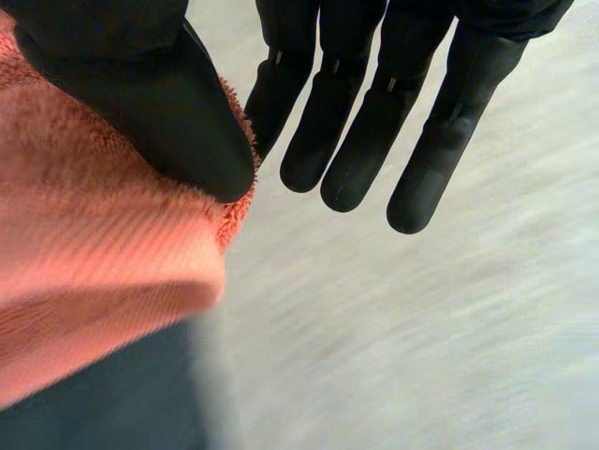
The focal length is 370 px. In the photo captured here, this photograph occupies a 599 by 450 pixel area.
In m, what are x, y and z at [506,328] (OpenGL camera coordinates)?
(0.359, -0.182, -0.625)

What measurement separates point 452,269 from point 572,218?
0.213 m

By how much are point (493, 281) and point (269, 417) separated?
0.440 meters

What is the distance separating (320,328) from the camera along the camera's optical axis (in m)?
0.601

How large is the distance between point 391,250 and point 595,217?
1.123ft

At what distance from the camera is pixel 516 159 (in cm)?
57.5

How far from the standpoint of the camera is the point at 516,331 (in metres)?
0.627

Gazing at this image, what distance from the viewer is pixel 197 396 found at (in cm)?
60.7

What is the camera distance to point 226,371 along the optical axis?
602mm

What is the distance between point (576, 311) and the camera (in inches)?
24.69

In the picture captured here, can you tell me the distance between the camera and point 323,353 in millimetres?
609

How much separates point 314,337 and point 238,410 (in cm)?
17.9

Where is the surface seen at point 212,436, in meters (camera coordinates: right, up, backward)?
(-0.142, -0.364, -0.622)

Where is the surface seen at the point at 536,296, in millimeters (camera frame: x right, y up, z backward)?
(407, -126, -618)

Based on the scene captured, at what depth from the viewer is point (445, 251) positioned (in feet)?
1.947

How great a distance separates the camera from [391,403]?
2.081 ft

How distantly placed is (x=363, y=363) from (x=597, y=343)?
0.418m

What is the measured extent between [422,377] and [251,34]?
2.003 ft
